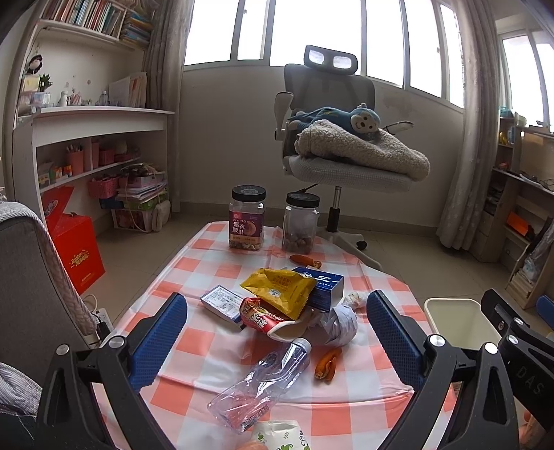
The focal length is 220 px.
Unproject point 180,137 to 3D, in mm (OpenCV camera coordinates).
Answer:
(-668, -614, 1374)

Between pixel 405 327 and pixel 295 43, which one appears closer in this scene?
pixel 405 327

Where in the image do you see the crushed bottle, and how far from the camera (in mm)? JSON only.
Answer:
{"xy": [259, 381], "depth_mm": 233}

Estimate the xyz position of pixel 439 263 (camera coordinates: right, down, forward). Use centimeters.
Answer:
(103.7, 23.8, 113.9)

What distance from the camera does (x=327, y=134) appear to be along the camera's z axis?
0.677m

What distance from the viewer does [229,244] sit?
0.644m

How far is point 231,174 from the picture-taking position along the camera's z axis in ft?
4.822

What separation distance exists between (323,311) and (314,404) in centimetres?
15.3

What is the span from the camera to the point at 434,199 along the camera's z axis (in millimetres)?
1426

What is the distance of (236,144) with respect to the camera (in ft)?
4.576

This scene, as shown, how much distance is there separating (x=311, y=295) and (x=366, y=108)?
0.720 meters

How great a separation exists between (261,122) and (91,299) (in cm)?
135.7

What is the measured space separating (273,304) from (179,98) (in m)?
1.426

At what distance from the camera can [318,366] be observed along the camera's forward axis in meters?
0.284

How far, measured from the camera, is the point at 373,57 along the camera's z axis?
1145 millimetres

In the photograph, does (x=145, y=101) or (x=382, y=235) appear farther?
(x=382, y=235)

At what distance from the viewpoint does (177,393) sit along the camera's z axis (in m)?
0.226
